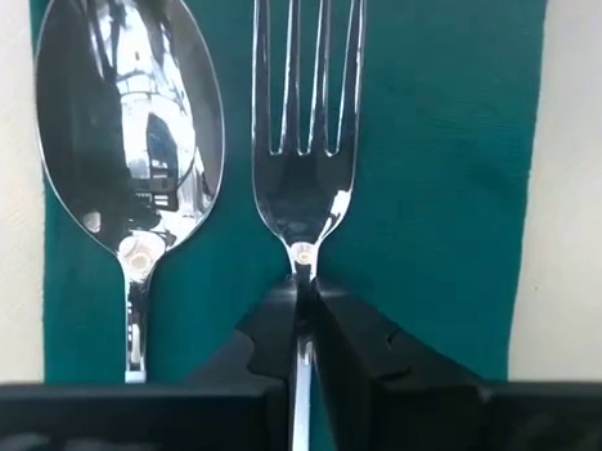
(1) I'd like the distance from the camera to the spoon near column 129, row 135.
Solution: Close to 99mm.
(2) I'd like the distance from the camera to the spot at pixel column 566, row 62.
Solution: Close to 110mm.
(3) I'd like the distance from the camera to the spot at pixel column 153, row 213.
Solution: Close to 102mm.
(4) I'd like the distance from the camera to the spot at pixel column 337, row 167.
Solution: Close to 105mm.
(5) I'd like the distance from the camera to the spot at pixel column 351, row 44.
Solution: Close to 104mm.
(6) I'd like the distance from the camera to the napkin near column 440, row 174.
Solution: Close to 110mm.
